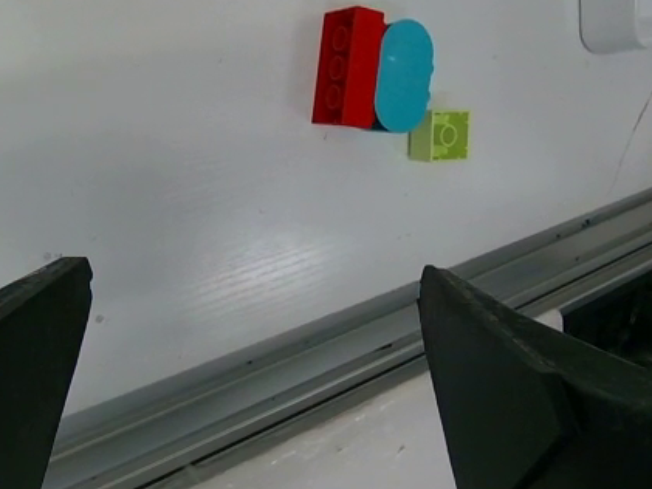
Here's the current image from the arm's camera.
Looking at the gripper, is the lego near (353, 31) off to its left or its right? right
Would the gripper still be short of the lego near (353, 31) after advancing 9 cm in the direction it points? yep
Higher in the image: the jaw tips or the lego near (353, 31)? the lego near (353, 31)
